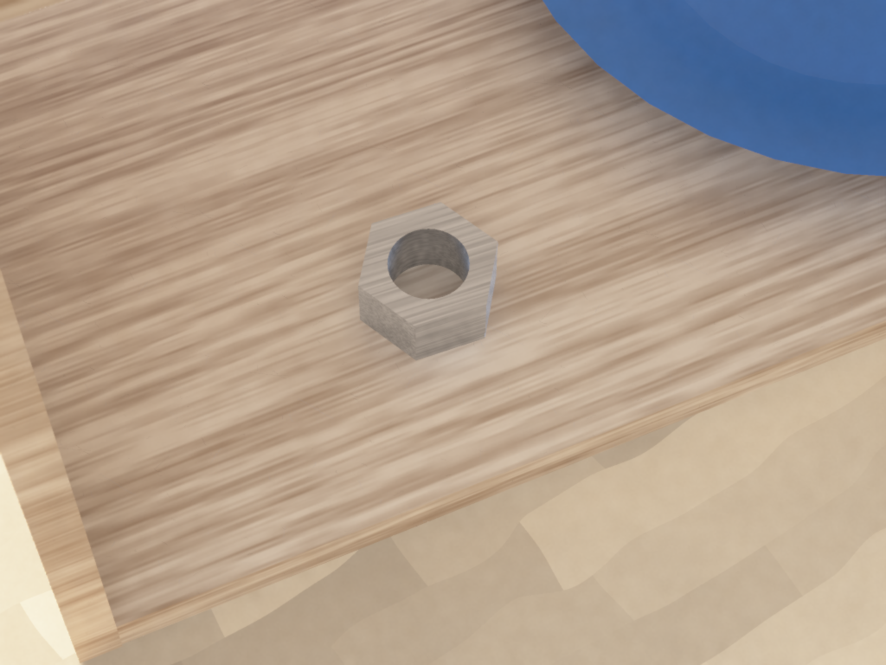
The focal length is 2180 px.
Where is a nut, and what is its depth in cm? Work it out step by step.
Position in the image: (424, 246)
Edges: (413, 358), (441, 203)
Apparent span = sqrt((441 - 413)^2 + (358 - 203)^2) = 158 px
Physical span ≈ 4.0 cm
Depth = focal length * physical span / apparent span = 2180 * 4.0 / 158 = 55.2 cm
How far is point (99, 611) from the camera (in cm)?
50.0
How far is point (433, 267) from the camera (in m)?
0.561
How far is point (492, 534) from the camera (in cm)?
53.6
